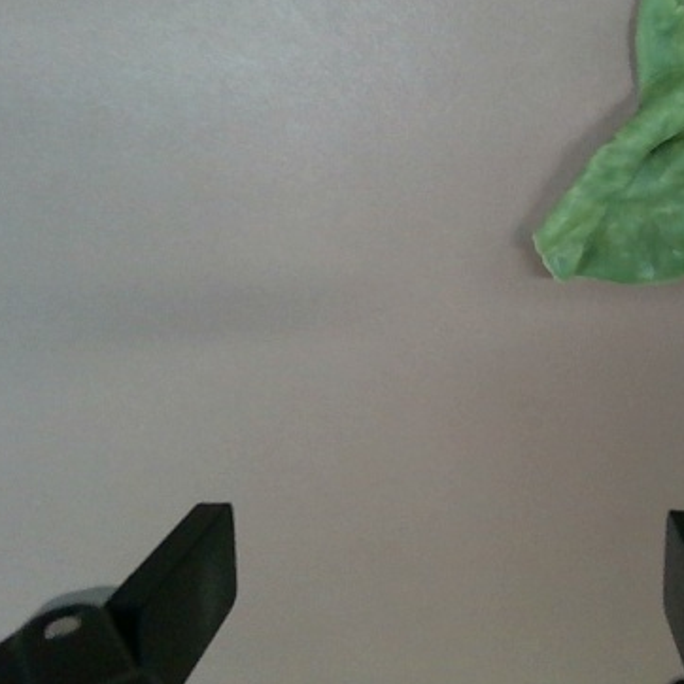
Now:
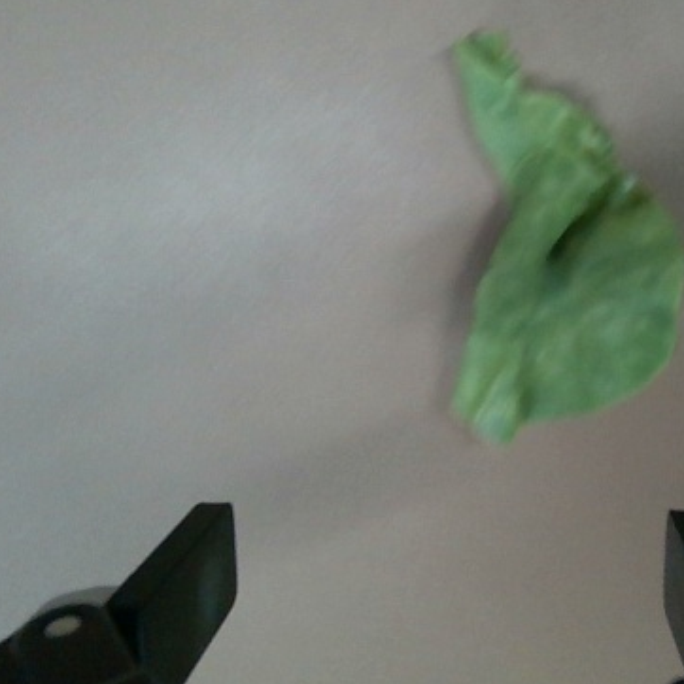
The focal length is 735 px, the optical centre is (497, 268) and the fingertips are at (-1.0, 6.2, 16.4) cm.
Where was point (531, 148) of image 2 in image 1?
[675, 65]
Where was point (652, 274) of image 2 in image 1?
out of view
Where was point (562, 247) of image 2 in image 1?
[665, 148]
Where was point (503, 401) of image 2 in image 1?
[573, 248]
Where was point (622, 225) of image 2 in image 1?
out of view
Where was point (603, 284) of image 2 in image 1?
[681, 189]
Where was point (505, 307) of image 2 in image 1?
[607, 175]
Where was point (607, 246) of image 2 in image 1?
out of view
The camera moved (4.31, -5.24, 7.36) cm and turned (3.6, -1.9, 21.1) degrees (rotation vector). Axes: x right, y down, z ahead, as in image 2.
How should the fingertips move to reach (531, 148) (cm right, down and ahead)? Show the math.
In image 1: (675, 65)
Lens distortion: small
With the camera's turn undone = (675, 65) rotated by (-3.6, 1.9, -21.1) degrees = (621, 58)
Parallax in x = 621 - 531 = 90 px
Pixels from centre = 621 - 497 = 124 px
Depth = (focal length * move right - pixels from centre * move ahead) / parallax = (735 * 4.31 - 124 * 7.36) / 90 = (3167.85 - 912.64) / 90 = 2255.21 / 90 = 25.1 cm
Right of the camera = (x - centre x) * depth / focal length = (531 - 497) * 25.1 / 735 = 1.2 cm
Down from the camera = (y - centre y) * depth / focal length = (148 - 268) * 25.1 / 735 = -4.1 cm
Offset = (right, down, depth) - fingertips = (1.2, -4.1, 25.1) - (-1.0, 6.2, 16.4) = (2.2, -10.3, 8.7) cm
If I closed now, would that point be between the fingertips? no
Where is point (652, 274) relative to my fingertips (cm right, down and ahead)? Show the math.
In image 1: out of view, so can't triangulate
Estimated depth ~ 26.3 cm
Right of the camera = (x - centre x) * depth / focal length = (652 - 497) * 26.3 / 735 = 5.5 cm
Down from the camera = (y - centre y) * depth / focal length = (274 - 268) * 26.3 / 735 = 0.2 cm
Offset = (right, down, depth) - fingertips = (5.5, 0.2, 26.3) - (-1.0, 6.2, 16.4) = (6.5, -6.0, 9.9) cm
If I closed now, would that point be between the fingertips? no
